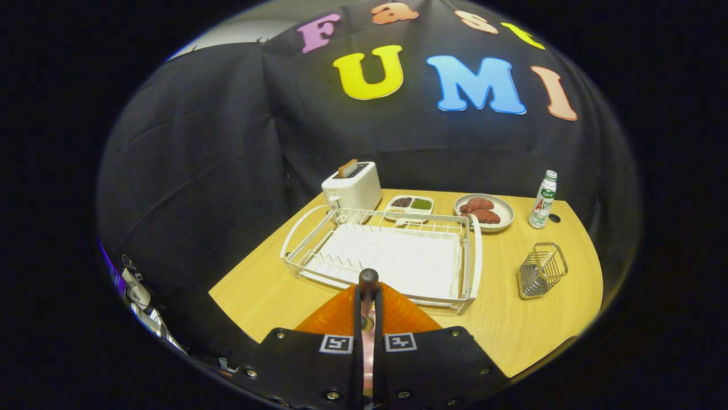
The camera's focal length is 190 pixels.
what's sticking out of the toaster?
A slice of bread is sticking out of the top of the toaster.
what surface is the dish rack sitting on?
It's sitting on a light wooden table.
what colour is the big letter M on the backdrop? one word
Blue
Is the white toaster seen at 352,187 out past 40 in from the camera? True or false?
False
